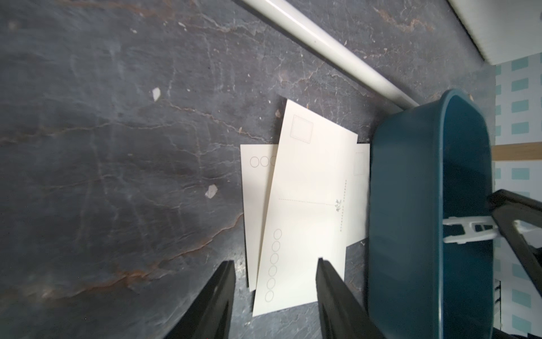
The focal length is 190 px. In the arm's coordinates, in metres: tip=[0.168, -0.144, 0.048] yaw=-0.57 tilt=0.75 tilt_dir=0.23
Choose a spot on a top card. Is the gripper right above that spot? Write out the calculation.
Top card: pixel (310, 181)
Going straight down, the gripper lands at: (244, 248)
Error right in the picture ~ 0.058 m
Error up in the picture ~ 0.039 m
Picture right, in the arm's axes = (cos(yaw), sin(yaw)) = (cos(-0.57), sin(-0.57)) = (0.842, -0.540)
Picture up, in the arm's axes = (-sin(yaw), cos(yaw)) = (0.540, 0.842)
Move = error right * picture right + error up * picture up = 0.058 * (0.842, -0.540) + 0.039 * (0.540, 0.842) = (0.070, 0.002) m
Goal = tip + move = (0.168, -0.144) + (0.070, 0.002) = (0.238, -0.142) m
Length of the move = sqrt(0.070**2 + 0.002**2) = 0.070 m
Lined up (within 0.02 m)? 0.070 >= 0.02, so no
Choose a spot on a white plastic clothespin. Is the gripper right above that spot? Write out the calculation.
White plastic clothespin: pixel (466, 230)
Going straight down, the gripper lands at: (244, 248)
Error right in the picture ~ 0.223 m
Error up in the picture ~ -0.010 m (as if seen from straight overhead; perspective puts the point's pixel above the landing spot)
Picture right, in the arm's axes = (cos(yaw), sin(yaw)) = (cos(-0.57), sin(-0.57)) = (0.842, -0.540)
Picture up, in the arm's axes = (-sin(yaw), cos(yaw)) = (0.540, 0.842)
Move = error right * picture right + error up * picture up = 0.223 * (0.842, -0.540) + (-0.010) * (0.540, 0.842) = (0.182, -0.129) m
Goal = tip + move = (0.168, -0.144) + (0.182, -0.129) = (0.350, -0.273) m
Length of the move = sqrt(0.182**2 + (-0.129)**2) = 0.223 m
Lined up (within 0.02 m)? 0.223 >= 0.02, so no
